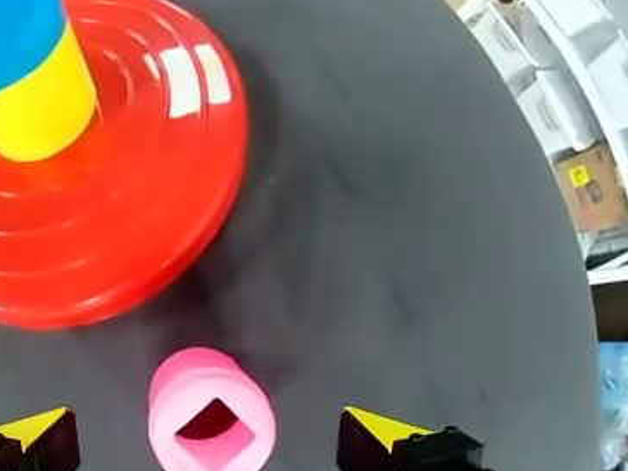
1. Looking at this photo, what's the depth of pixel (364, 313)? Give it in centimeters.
16.2 centimeters
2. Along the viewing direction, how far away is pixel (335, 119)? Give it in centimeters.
17.9 centimeters
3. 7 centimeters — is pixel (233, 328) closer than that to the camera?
no
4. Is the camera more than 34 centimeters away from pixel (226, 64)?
no
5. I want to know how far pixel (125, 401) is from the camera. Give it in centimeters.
11.7 centimeters
